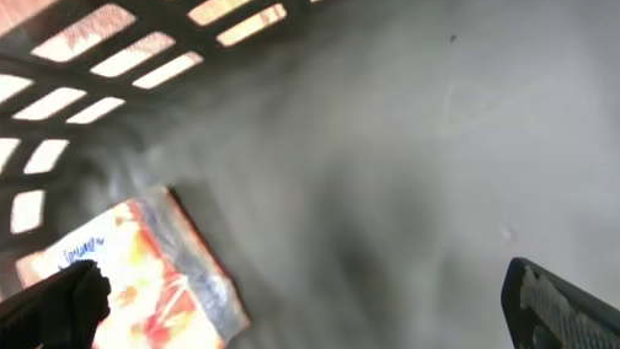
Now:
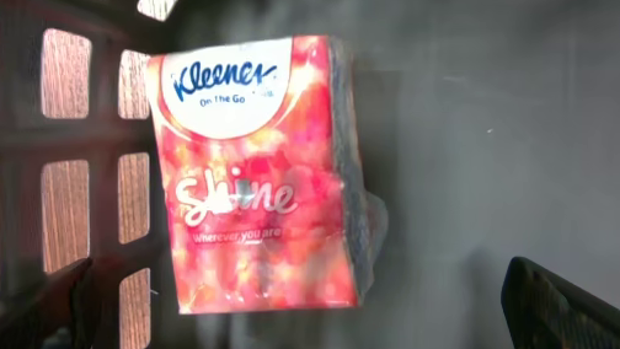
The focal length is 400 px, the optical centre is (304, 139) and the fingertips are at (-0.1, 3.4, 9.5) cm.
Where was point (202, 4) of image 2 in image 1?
[62, 199]
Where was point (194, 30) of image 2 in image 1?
[66, 215]
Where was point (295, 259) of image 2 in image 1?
[174, 342]
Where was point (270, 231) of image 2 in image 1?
[152, 329]
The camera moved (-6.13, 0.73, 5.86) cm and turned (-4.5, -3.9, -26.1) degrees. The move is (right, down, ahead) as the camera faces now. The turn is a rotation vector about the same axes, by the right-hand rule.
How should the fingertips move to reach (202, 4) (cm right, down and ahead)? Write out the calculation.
In image 1: (62, 199)
Lens distortion: small
Without the rotation = (62, 199) rotated by (4.5, 3.9, 26.1) degrees = (102, 64)
Disparity in x = 102 - 202 = -100 px
Pixels from centre = 102 - 304 = -202 px
Depth = (focal length * move right - pixels from centre * move ahead) / disparity = (400 * (-6.13) - (-202) * 5.86) / (-100) = (-2452 - (-1183.72)) / (-100) = -1268.28 / (-100) = 12.7 cm
Right of the camera = (x - centre x) * depth / focal length = (202 - 304) * 12.7 / 400 = -3.2 cm
Down from the camera = (y - centre y) * depth / focal length = (4 - 139) * 12.7 / 400 = -4.3 cm
From the fingertips = (right, down, depth) - fingertips = (-3.2, -4.3, 12.7) - (-0.1, 3.4, 9.5) = (-3.1, -7.7, 3.2) cm
Between the fingers? no
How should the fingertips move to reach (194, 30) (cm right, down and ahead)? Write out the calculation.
In image 1: (66, 215)
Lens distortion: small
Without the rotation = (66, 215) rotated by (4.5, 3.9, 26.1) degrees = (99, 80)
Disparity in x = 99 - 194 = -95 px
Pixels from centre = 99 - 304 = -205 px
Depth = (focal length * move right - pixels from centre * move ahead) / disparity = (400 * (-6.13) - (-205) * 5.86) / (-95) = (-2452 - (-1201.3)) / (-95) = -1250.7 / (-95) = 13.2 cm
Right of the camera = (x - centre x) * depth / focal length = (194 - 304) * 13.2 / 400 = -3.6 cm
Down from the camera = (y - centre y) * depth / focal length = (30 - 139) * 13.2 / 400 = -3.6 cm
From the fingertips = (right, down, depth) - fingertips = (-3.6, -3.6, 13.2) - (-0.1, 3.4, 9.5) = (-3.5, -7.0, 3.7) cm
Between the fingers? no
